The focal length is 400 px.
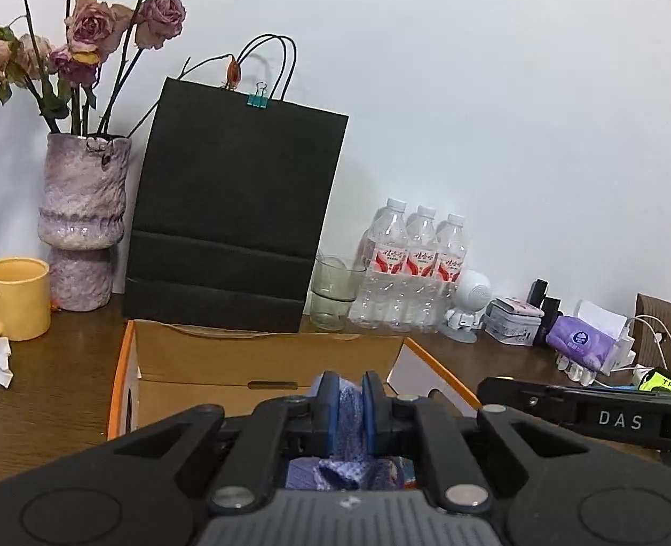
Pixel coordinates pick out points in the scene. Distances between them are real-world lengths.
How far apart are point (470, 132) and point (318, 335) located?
0.50 m

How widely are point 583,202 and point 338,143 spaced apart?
0.68 metres

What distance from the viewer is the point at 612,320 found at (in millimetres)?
665

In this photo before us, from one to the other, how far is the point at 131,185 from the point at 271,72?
0.28 m

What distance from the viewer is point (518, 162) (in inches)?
29.30

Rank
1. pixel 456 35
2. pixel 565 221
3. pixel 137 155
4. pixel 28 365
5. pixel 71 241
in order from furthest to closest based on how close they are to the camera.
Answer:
pixel 565 221 > pixel 456 35 > pixel 137 155 > pixel 71 241 > pixel 28 365

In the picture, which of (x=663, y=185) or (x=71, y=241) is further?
(x=663, y=185)

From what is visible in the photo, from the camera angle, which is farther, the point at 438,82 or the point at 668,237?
the point at 668,237

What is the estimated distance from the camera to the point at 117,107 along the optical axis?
50.7 centimetres

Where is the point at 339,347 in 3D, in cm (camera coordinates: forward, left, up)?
(46.7, -0.5, -8.8)

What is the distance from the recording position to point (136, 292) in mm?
491

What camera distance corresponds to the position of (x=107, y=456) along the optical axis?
2.50 inches

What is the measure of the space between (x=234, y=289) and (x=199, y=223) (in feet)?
0.34

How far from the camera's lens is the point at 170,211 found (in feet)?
1.58

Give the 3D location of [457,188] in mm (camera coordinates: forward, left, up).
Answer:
(722, -229, 161)

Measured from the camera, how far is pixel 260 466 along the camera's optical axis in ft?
0.22

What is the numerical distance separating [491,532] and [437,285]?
0.69 m

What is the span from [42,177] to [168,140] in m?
0.26

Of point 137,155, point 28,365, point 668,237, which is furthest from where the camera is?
point 668,237

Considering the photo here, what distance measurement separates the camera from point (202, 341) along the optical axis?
40.0cm

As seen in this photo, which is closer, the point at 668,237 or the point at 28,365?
the point at 28,365

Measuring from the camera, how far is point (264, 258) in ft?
1.76

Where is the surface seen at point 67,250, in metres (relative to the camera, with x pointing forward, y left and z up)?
(0.439, 0.352, 0.032)
